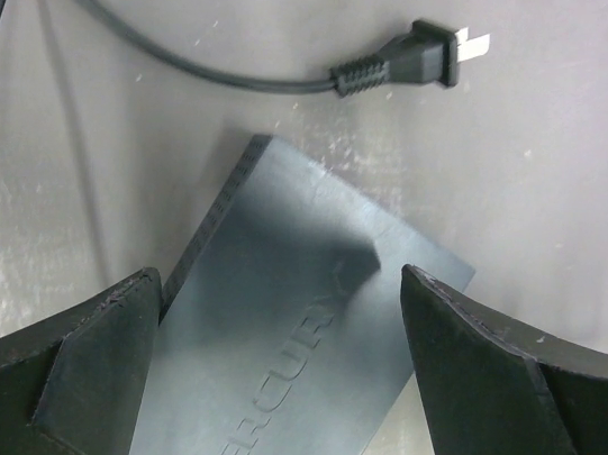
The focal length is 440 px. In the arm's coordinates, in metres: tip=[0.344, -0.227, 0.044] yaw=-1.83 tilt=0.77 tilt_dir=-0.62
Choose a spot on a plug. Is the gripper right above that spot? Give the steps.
Plug: pixel (425, 55)
Spot straight below the gripper: (279, 278)
Error right in the image ~ 0.053 m
Error up in the image ~ 0.075 m
Image right, in the arm's axes = (cos(yaw), sin(yaw)) = (cos(-1.83), sin(-1.83)) = (-0.256, -0.967)
Image up, in the arm's axes = (-sin(yaw), cos(yaw)) = (0.967, -0.256)
Move = error right * image right + error up * image up = 0.053 * (-0.256, -0.967) + 0.075 * (0.967, -0.256) = (0.059, -0.070) m
Target = tip + move = (0.344, -0.227) + (0.059, -0.070) = (0.403, -0.297) m
Distance to move = sqrt(0.059**2 + (-0.070)**2) = 0.092 m
Lined up (within 0.02 m)? 0.092 >= 0.02, so no
